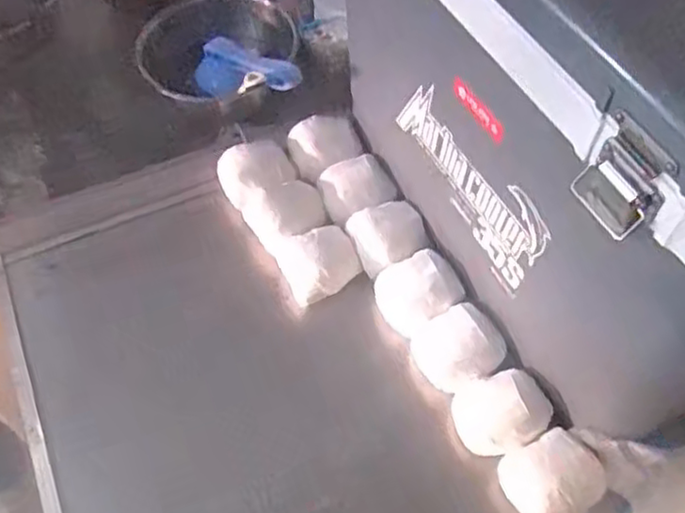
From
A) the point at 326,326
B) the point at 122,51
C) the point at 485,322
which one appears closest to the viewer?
the point at 485,322

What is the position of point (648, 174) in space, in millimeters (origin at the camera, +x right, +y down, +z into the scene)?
(166, -45, 379)

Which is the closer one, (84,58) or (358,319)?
(358,319)

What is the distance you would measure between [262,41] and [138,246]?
0.995ft

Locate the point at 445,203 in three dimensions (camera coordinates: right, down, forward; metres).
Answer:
(0.111, -0.057, 0.751)

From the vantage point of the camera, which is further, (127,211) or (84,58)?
(84,58)

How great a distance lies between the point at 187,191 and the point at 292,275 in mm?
186

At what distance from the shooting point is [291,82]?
74.6cm

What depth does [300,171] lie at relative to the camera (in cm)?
78.2

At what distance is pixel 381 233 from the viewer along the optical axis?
71.3 centimetres

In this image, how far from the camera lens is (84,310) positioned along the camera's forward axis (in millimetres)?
757

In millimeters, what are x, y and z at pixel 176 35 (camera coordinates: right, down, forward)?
(-204, -272, 858)

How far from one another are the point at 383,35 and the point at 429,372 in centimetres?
32.7

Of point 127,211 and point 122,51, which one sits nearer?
point 127,211

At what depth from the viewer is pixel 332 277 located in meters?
0.704

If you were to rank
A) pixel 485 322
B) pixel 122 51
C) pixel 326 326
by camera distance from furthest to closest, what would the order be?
pixel 122 51 → pixel 326 326 → pixel 485 322

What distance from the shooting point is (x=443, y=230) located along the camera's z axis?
761 mm

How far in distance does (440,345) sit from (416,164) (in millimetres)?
193

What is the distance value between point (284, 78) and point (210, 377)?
0.325 metres

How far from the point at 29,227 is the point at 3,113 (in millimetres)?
296

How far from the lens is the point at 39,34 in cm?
91.4

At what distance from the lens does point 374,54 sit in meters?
0.693

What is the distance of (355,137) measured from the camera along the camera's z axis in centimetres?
78.2
